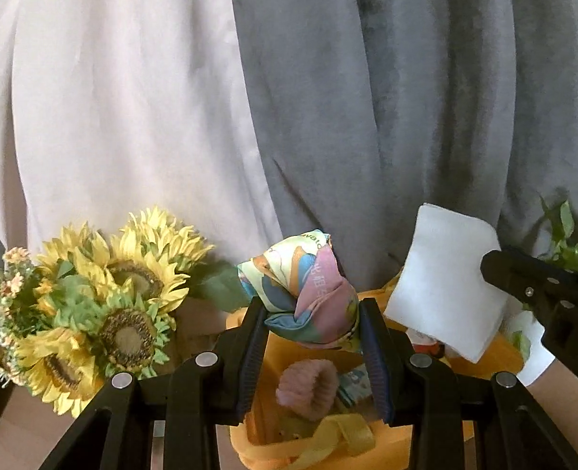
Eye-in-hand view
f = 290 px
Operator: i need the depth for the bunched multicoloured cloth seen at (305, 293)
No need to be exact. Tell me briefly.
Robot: 112 millimeters, roughly.
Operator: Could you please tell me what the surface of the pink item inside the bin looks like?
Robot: It looks fluffy and bumpy.
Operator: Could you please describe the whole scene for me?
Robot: Two black gripper fingers hold a bunched, multicoloured cloth above an orange-yellow bin containing assorted items. Another dark gripper reaches in from the right near a white item, and a bunch of sunflowers stands on the left. Pale and grey curtains hang in the background.
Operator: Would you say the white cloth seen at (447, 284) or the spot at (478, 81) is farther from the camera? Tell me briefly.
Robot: The spot at (478, 81) is further.
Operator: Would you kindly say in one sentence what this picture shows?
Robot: It shows a robot gripper holding a colourful piece of fabric over an orange-yellow container, with sunflowers to the left and curtains behind.
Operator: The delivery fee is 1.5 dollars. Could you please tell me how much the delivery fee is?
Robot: The delivery fee is 1.5 dollars.
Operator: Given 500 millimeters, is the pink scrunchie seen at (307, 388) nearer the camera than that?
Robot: yes
